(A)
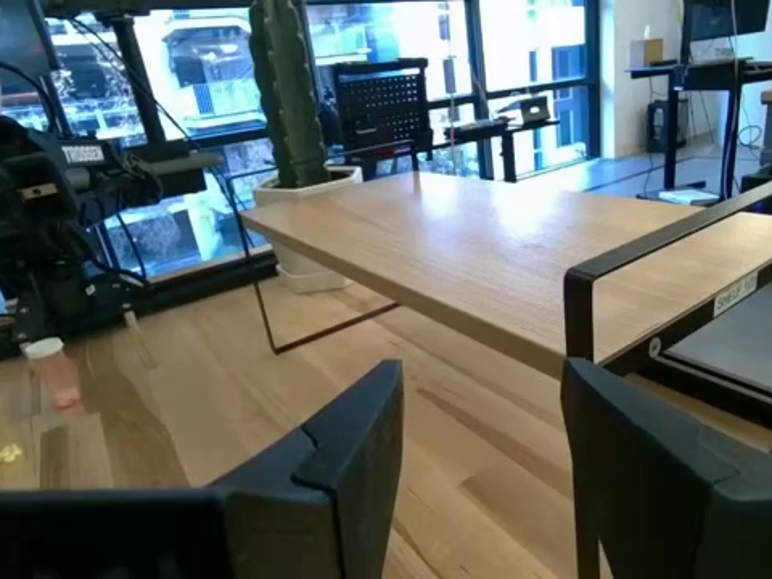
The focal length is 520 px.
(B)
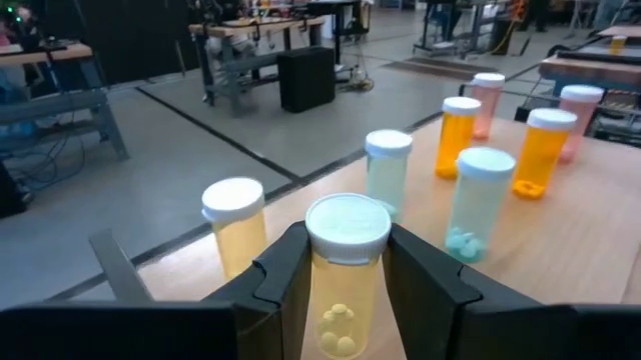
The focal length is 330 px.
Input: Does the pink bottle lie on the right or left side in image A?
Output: left
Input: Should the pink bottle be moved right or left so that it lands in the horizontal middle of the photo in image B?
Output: left
